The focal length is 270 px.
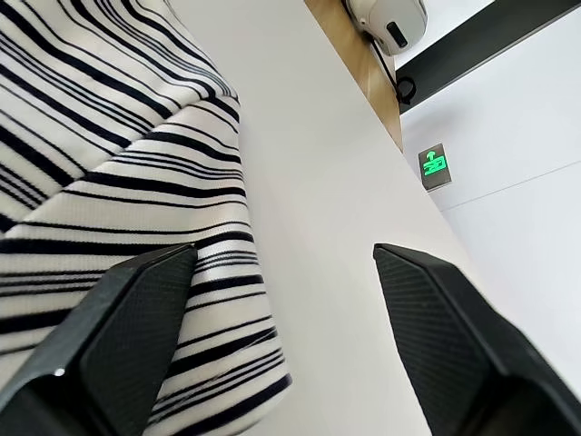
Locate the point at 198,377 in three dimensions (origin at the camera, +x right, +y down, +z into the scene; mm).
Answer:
(-27, 43, 83)

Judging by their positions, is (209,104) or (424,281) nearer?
(424,281)

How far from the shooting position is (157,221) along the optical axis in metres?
0.095

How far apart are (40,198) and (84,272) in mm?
24

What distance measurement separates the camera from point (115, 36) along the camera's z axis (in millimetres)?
108

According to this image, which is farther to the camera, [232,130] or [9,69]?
[232,130]

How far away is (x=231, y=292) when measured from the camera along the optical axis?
3.84 inches

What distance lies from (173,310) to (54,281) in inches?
1.20

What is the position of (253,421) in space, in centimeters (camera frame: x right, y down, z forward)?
(-1.1, 5.8, 8.6)

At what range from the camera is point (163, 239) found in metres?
0.095

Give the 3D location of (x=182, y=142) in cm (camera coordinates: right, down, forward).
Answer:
(-4.1, -3.6, 10.7)

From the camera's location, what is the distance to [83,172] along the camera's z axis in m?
0.085

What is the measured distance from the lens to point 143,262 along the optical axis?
0.074 m

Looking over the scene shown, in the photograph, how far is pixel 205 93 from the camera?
0.121 meters

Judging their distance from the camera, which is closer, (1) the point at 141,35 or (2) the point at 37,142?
(2) the point at 37,142

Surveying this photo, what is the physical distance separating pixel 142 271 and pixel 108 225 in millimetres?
28

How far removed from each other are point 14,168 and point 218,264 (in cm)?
6.2

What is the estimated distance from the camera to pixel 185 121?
0.111m

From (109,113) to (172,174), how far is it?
29mm

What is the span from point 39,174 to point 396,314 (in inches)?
4.36

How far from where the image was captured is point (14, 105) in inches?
3.11
